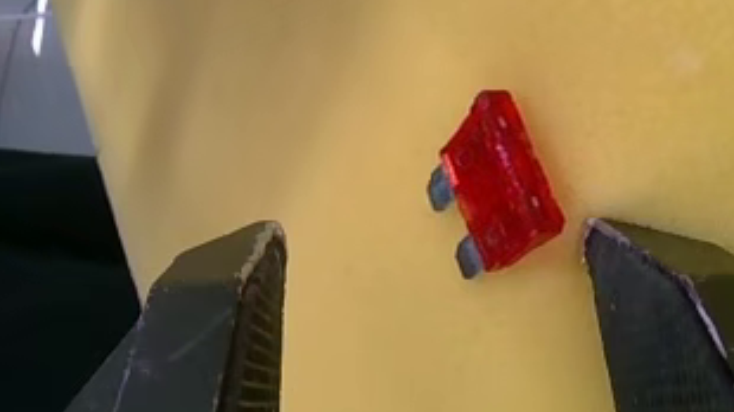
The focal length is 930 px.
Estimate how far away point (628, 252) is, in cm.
9.3
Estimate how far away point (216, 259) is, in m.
0.089
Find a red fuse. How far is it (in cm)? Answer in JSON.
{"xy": [500, 181], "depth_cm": 11.3}
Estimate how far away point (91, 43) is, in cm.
27.7
